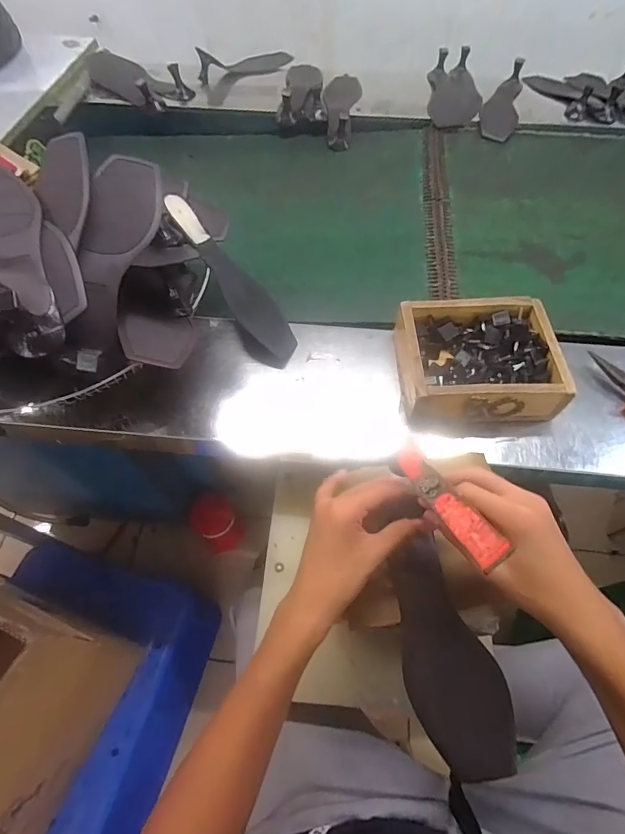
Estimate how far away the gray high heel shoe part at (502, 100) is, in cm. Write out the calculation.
Opposite edges: (515, 59), (506, 140)
Physical size ≈ 17.5 cm
Apparent size = √((515 − 506)² + (140 − 59)²) = 81 px
Focal length ≈ 420 px
Distance = focal length × physical size ÷ apparent size = 420 × 17.5 ÷ 81 = 90.7 cm
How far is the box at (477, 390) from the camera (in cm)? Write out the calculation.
Opposite edges: (396, 364), (567, 364)
Physical size ≈ 21.7 cm
Apparent size = 567 − 396 = 171 px
Distance = focal length × physical size ÷ apparent size = 420 × 21.7 ÷ 171 = 53.3 cm
